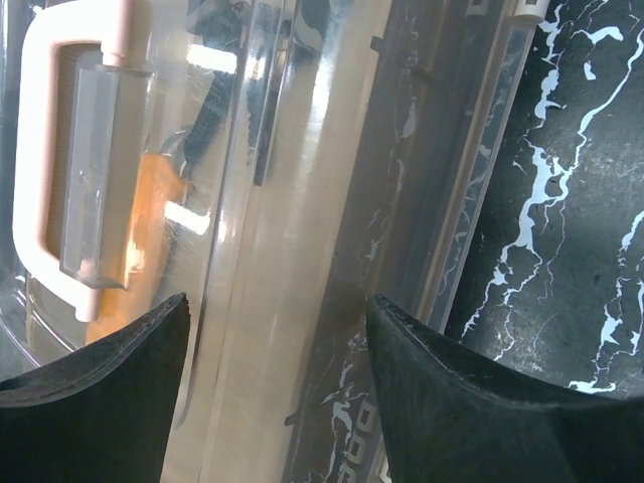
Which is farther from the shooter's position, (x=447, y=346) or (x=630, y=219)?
(x=630, y=219)

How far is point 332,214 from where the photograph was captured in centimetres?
12.1

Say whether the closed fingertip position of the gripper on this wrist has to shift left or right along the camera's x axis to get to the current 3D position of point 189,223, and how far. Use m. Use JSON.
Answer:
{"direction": "left", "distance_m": 0.028}

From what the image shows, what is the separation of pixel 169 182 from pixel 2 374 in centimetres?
14.6

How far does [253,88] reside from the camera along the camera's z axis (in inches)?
4.64

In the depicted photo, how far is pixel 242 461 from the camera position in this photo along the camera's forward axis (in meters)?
0.14

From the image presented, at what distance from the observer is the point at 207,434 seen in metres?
0.14

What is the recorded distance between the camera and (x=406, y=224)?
0.15 meters

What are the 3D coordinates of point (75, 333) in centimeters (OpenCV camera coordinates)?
(-10.6, 4.0, 17.8)

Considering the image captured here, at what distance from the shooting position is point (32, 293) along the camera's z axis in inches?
7.57

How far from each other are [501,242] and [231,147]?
0.736 ft

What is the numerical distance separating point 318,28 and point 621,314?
254 millimetres

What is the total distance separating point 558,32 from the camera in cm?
27.4

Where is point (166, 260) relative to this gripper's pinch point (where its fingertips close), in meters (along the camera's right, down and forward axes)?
(-0.039, -0.014, 0.001)

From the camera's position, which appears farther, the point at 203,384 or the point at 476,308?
the point at 476,308

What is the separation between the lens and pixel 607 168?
10.48 inches

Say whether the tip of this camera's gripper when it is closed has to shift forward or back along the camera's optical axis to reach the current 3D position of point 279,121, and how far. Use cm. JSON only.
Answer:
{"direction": "back", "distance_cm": 3.3}

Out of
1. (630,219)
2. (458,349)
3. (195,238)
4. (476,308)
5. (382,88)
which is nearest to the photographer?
(458,349)

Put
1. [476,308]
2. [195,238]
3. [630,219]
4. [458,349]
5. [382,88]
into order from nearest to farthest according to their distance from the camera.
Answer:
[458,349] → [382,88] → [195,238] → [630,219] → [476,308]

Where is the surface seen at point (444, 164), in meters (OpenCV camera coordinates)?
(0.044, -0.028, 0.164)

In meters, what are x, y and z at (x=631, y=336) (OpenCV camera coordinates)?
(0.177, 0.055, 0.265)

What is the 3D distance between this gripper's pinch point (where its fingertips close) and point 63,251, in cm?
9.0

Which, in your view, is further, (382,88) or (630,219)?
(630,219)

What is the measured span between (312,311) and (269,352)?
1.9cm

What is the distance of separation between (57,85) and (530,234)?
27.3 centimetres

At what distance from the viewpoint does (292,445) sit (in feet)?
0.45

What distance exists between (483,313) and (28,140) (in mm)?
281
